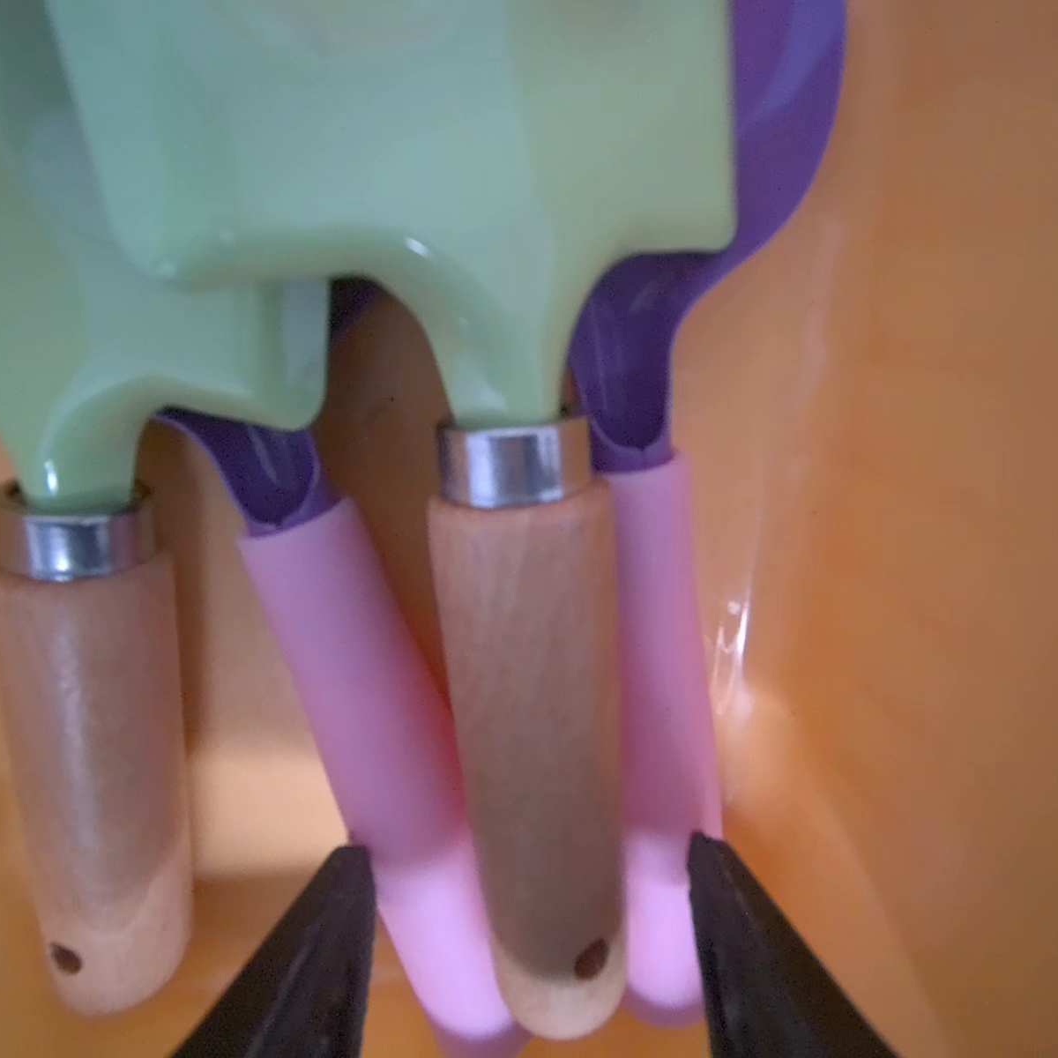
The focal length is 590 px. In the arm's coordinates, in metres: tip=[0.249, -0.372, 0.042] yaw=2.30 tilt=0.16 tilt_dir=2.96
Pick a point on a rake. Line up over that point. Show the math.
Rake: pixel (521, 640)
Spot straight below the gripper: (509, 864)
Error right in the image ≈ 0.000 m
Error up in the image ≈ 0.045 m
Image right, in the arm's axes = (cos(yaw), sin(yaw)) = (cos(2.30), sin(2.30)) = (-0.666, 0.746)
Image up, in the arm's axes = (-sin(yaw), cos(yaw)) = (-0.746, -0.666)
Move = error right × image right + error up × image up = 0.000 × (-0.666, 0.746) + 0.045 × (-0.746, -0.666) = (-0.034, -0.030) m
Target = tip + move = (0.249, -0.372) + (-0.034, -0.030) = (0.215, -0.402) m
Distance to move = √((-0.034)² + (-0.030)²) = 0.045 m
Lined up already (within 0.02 m)? 0.045 ≥ 0.02, so no
